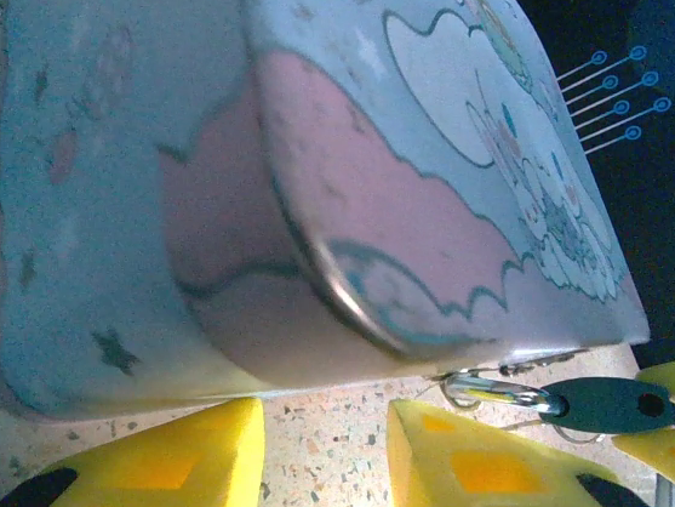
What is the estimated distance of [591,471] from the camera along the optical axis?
65mm

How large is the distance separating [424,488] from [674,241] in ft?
2.204

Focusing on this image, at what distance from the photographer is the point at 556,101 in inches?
6.37

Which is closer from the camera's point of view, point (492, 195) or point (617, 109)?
point (492, 195)

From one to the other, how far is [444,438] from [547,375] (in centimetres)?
25.8

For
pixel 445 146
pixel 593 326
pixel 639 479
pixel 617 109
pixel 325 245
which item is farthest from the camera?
pixel 617 109

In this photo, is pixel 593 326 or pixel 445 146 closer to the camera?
pixel 445 146

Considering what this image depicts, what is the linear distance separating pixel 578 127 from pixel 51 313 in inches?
28.06

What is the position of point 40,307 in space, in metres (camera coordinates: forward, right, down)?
(0.067, -0.044, 0.008)

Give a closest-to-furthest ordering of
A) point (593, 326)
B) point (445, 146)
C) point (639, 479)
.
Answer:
1. point (445, 146)
2. point (593, 326)
3. point (639, 479)

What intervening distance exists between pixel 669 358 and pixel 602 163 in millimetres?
262

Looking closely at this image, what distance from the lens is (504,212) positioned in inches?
2.90

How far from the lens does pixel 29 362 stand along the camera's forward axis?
2.76 inches

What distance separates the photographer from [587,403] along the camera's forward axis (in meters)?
0.102

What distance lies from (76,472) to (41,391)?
16 millimetres

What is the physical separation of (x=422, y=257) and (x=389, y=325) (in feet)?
0.035

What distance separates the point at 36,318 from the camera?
0.068m

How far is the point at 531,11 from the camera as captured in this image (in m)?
0.674

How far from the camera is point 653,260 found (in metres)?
0.609

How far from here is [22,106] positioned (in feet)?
0.267

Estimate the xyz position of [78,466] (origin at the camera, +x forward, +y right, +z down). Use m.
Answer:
(0.064, -0.036, 0.030)

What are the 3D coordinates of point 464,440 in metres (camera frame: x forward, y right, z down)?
(0.073, 0.020, 0.029)
